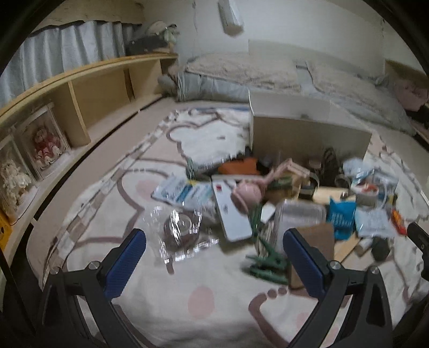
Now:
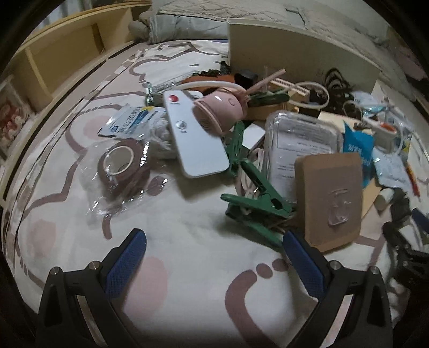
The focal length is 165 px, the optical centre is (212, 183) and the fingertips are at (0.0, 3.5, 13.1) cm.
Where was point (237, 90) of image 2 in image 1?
[259, 181]
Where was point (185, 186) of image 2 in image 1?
[224, 245]
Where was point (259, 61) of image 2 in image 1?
[274, 143]
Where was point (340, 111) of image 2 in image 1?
[332, 183]
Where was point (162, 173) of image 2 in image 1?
[207, 235]
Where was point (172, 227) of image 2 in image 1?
[216, 269]
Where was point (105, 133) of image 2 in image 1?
[157, 197]
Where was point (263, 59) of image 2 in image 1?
[277, 142]
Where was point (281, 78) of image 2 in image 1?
[289, 163]
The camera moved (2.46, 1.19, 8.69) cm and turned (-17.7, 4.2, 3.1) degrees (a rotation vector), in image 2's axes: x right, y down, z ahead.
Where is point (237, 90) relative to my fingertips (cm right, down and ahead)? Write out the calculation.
Same point in image 1: (259, 181)
Lens distortion: too large to triangulate
Depth by eye ≈ 13.9 cm
Right of the camera ≈ 2.4 cm
Down from the camera ≈ -8.9 cm
Offset = (right, down, depth) - fingertips = (2.4, -8.9, 13.9) - (0.0, 3.5, 13.1) = (2.4, -12.4, 0.8) cm
Between the fingers? no
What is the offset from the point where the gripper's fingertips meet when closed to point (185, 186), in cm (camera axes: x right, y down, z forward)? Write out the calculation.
Same point in image 1: (224, 245)
Lens distortion: small
Corrected for the turn = (224, 245) rotated by (17.7, -4.2, -3.1) degrees = (213, 191)
Disparity in x = 213 - 185 = 28 px
Pixels from centre = 213 - 212 = 1 px
Depth = (focal length * move right - pixels from centre * move ahead) / disparity = (165 * 2.46 - 1 * 8.69) / 28 = (405.9 - 8.69) / 28 = 397.21 / 28 = 14.2 cm
Right of the camera = (x - centre x) * depth / focal length = (185 - 212) * 14.2 / 165 = -2.3 cm
Down from the camera = (y - centre y) * depth / focal length = (186 - 183) * 14.2 / 165 = 0.3 cm
Offset = (right, down, depth) - fingertips = (-2.3, 0.3, 14.2) - (0.0, 3.5, 13.1) = (-2.3, -3.2, 1.1) cm
Between the fingers? no
